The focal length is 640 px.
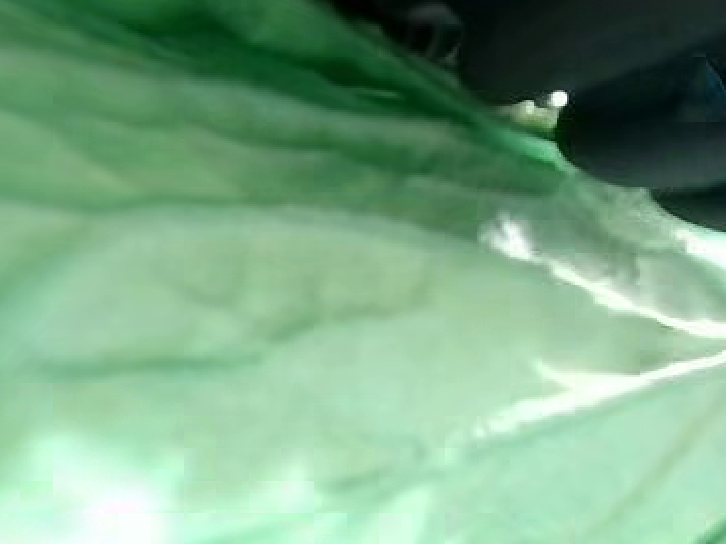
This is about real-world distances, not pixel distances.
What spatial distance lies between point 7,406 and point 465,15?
64mm

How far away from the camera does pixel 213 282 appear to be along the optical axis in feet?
0.247

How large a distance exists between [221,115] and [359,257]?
25 mm

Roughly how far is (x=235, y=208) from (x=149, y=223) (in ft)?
0.035

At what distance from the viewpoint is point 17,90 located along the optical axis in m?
0.072

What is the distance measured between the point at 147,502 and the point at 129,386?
1.3cm

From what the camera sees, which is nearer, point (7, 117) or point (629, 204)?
point (7, 117)

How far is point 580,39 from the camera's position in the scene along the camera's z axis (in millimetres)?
69

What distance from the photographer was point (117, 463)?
66 millimetres

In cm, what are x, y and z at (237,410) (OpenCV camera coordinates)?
(-1.5, 1.6, 7.4)

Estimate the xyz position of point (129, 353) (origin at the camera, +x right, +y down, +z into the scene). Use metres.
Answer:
(-0.026, 0.009, 0.070)

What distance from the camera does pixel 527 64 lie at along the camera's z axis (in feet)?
0.247

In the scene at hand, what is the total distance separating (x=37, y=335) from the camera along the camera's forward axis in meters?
0.066

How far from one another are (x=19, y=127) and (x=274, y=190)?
29mm

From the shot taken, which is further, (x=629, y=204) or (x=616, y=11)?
(x=629, y=204)

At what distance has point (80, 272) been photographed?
0.068m

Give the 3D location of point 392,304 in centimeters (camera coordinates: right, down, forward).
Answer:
(0.4, 0.5, 8.7)

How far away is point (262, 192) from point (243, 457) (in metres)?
0.033

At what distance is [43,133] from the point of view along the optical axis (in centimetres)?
7.2

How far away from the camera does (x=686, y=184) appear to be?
0.254 ft
